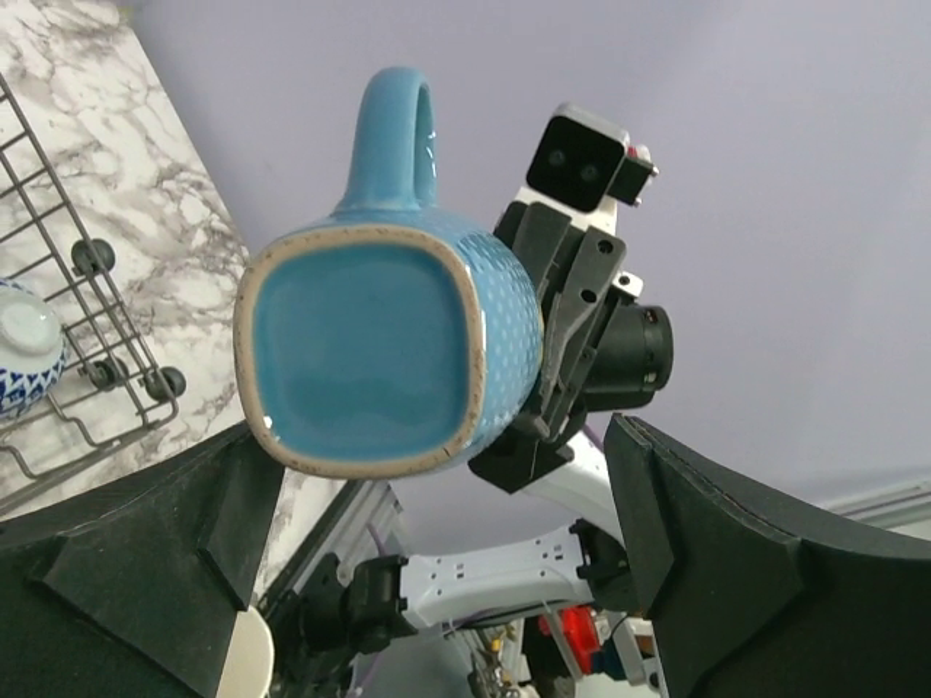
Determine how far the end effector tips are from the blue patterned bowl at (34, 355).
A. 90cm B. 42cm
B

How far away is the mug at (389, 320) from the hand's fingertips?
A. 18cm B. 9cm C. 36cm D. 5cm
D

